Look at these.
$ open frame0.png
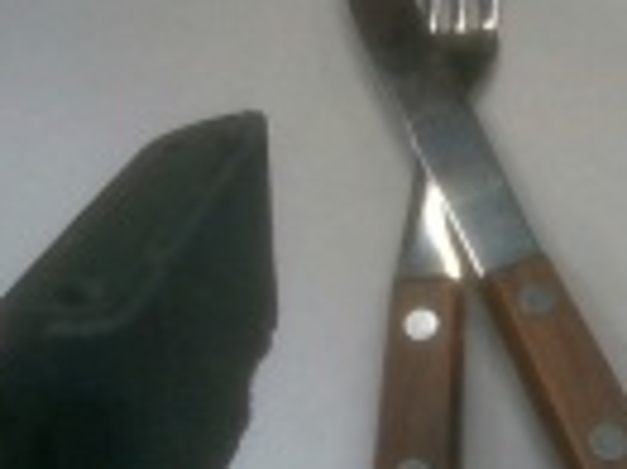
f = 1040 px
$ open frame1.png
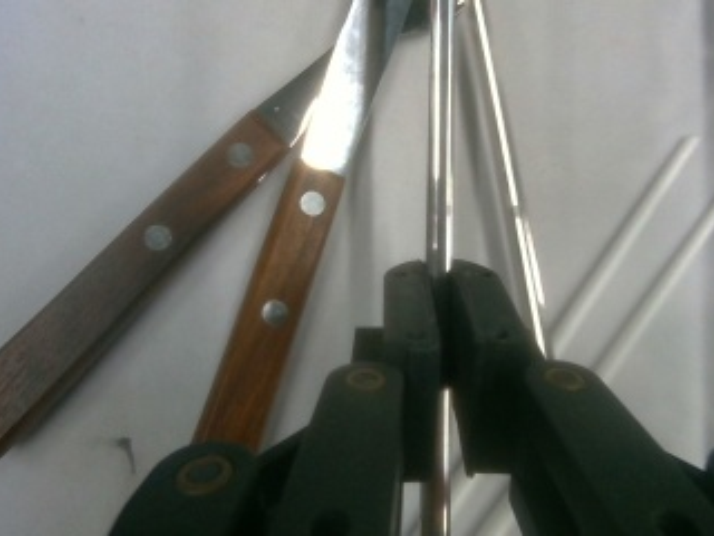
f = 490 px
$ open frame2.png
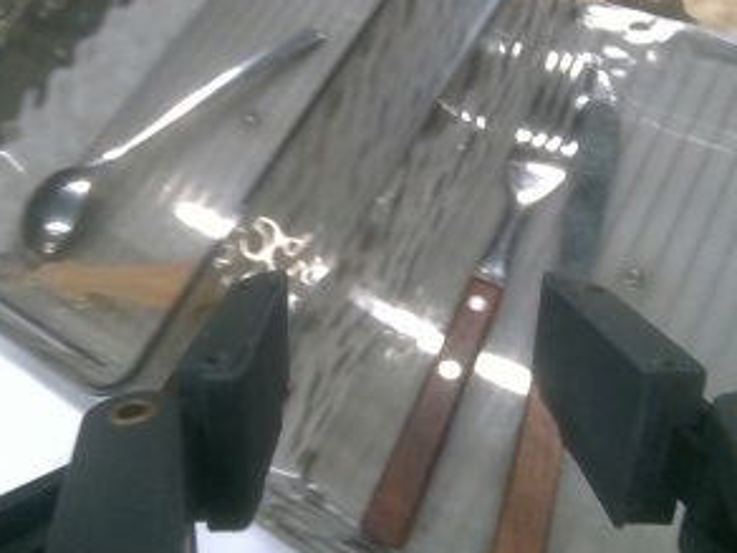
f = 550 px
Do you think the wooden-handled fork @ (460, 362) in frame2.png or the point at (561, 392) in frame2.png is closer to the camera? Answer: the point at (561, 392) in frame2.png
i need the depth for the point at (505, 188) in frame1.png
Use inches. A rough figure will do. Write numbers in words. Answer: five inches
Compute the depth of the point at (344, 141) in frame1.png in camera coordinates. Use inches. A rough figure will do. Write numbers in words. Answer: five inches
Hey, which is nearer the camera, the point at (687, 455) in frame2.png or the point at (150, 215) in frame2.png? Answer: the point at (687, 455) in frame2.png
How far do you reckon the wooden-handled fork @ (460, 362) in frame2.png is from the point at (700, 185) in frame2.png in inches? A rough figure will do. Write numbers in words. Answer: five inches
